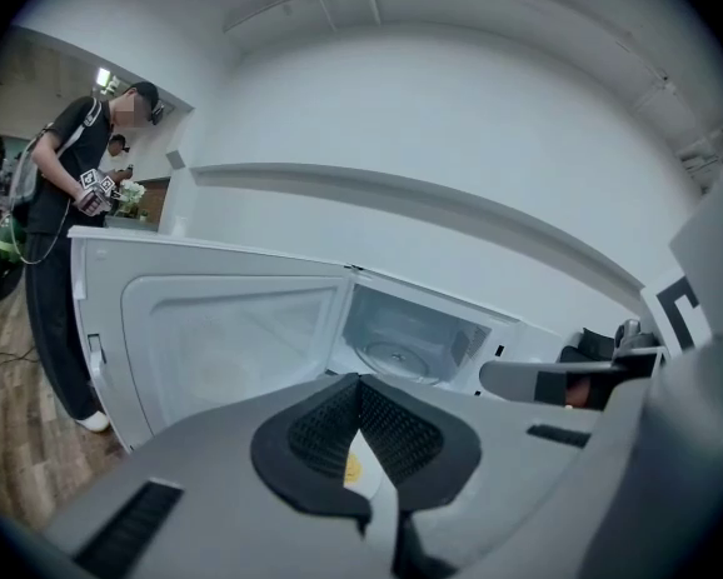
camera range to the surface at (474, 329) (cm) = 39.5
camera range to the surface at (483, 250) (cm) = 93.7
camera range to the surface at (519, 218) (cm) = 79.4
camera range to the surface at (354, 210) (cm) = 110.6
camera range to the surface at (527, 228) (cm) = 84.6
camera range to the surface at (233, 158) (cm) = 116.3
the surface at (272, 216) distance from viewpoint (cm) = 126.6
